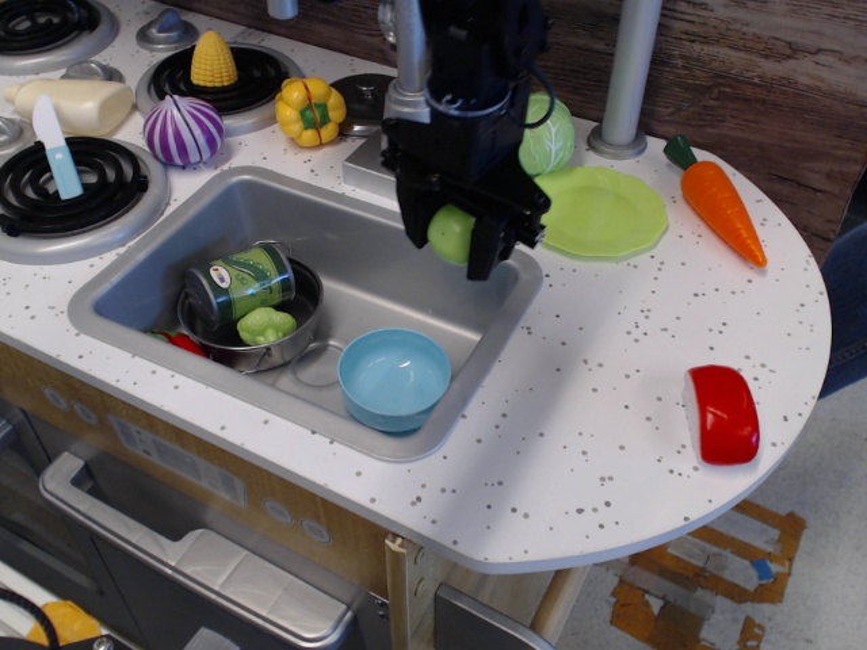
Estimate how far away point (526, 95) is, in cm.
39.9
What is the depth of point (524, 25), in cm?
35.0
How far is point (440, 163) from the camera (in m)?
0.409
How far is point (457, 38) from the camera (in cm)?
35.0
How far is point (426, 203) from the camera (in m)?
0.449
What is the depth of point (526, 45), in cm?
35.7
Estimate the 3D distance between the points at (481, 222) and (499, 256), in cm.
4.5
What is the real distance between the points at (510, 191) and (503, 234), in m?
0.025
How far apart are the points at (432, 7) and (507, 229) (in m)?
0.114
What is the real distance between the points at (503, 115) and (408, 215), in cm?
8.6
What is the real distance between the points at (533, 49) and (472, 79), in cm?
3.1
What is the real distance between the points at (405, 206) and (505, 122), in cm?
7.8
